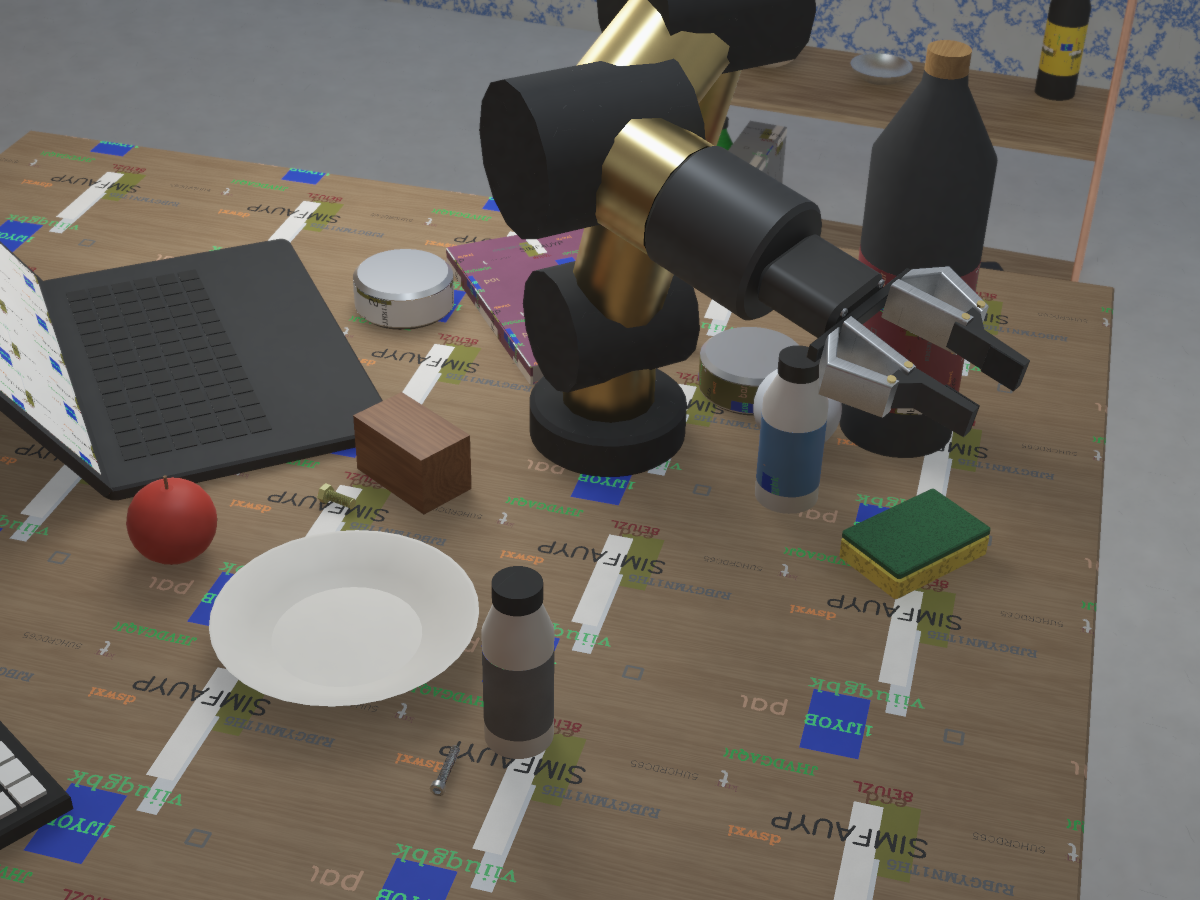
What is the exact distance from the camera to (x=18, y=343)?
1286mm

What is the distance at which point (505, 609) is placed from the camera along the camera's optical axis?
988 mm

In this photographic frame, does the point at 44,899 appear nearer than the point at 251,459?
Yes

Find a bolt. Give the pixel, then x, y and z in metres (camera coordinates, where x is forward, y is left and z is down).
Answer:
(335,497), at (1.244, 0.191, 0.034)

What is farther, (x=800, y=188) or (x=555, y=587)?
(x=800, y=188)

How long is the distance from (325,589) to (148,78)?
8.021ft

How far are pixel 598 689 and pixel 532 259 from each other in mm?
531

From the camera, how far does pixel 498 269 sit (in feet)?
4.925

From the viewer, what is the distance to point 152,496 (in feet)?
3.819

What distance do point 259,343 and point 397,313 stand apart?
117 millimetres

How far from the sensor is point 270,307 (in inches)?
57.19

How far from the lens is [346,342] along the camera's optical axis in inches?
55.50

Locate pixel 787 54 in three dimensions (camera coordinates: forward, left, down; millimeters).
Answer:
(1040, -113, -239)

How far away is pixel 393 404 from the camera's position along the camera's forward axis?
4.173 feet

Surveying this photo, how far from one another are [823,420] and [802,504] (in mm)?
70

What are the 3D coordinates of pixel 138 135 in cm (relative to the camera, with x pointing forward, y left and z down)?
(315.1, 84.6, -57.7)

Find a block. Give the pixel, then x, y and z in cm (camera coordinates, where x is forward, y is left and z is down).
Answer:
(413, 452), at (122.3, 13.3, 0.2)

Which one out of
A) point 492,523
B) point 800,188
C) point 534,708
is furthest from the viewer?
point 800,188

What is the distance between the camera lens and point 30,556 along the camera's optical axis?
47.08 inches
